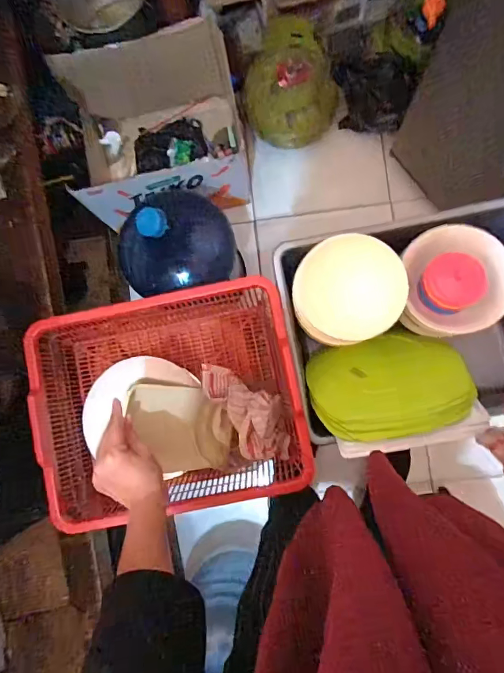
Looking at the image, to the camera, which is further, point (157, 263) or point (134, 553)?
point (157, 263)

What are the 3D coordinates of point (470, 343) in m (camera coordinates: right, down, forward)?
(0.375, 0.012, 0.749)

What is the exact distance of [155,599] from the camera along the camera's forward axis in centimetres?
47.2

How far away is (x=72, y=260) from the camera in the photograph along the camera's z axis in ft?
4.030

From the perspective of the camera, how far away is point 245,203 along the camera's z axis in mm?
1274

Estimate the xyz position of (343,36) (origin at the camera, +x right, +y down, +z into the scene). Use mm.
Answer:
(238, -777, 1130)

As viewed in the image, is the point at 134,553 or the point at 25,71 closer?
the point at 134,553

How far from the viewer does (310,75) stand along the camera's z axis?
3.624 ft

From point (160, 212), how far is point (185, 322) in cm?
22.3

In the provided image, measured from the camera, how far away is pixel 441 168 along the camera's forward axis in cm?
118.3

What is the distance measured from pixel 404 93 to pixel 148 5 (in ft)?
2.399

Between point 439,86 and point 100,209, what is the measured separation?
0.912 metres

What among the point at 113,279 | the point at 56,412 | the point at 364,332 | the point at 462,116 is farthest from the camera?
the point at 113,279

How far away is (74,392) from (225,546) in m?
0.727

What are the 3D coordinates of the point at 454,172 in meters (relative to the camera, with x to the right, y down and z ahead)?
(0.540, -0.437, 1.164)

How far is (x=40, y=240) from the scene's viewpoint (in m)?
0.861

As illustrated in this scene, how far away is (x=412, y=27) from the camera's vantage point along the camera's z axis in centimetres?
104.5

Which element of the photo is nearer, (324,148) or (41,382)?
(41,382)

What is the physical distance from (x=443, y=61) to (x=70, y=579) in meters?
1.371

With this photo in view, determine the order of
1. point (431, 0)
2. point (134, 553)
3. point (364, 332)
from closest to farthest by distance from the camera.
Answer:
point (134, 553) → point (364, 332) → point (431, 0)

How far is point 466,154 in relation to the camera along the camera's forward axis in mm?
1123

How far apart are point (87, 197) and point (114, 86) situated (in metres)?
0.435

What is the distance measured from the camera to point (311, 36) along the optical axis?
1077 millimetres
